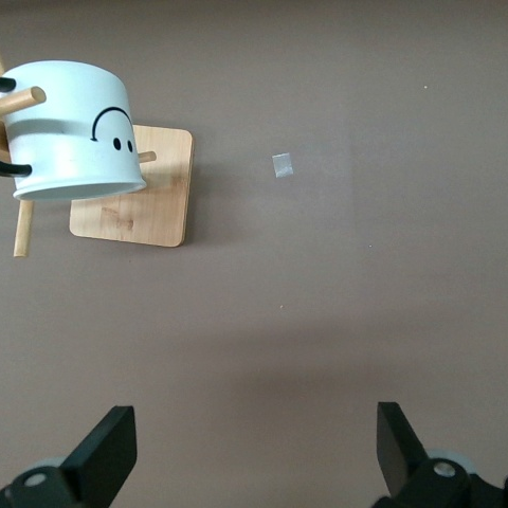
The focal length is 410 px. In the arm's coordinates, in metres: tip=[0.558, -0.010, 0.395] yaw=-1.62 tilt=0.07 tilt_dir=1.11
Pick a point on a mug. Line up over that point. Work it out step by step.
Mug: at (73, 150)
Going straight down, the gripper lands at: (296, 285)
Error right in the image ≈ -0.141 m
Error up in the image ≈ 0.133 m
Image right, in the arm's axes = (cos(yaw), sin(yaw)) = (cos(-1.62), sin(-1.62)) = (-0.049, -0.999)
Image up, in the arm's axes = (-sin(yaw), cos(yaw)) = (0.999, -0.049)
Move = error right × image right + error up × image up = -0.141 × (-0.049, -0.999) + 0.133 × (0.999, -0.049) = (0.140, 0.134) m
Goal = tip + move = (0.558, -0.010) + (0.140, 0.134) = (0.698, 0.124) m
Length of the move = √(0.140² + 0.134²) = 0.194 m
Lined up already (within 0.02 m)? 0.194 ≥ 0.02, so no
